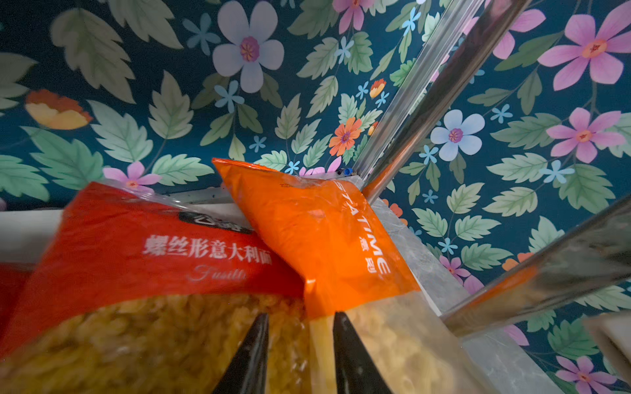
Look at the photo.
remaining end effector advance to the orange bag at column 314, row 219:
3.2 inches
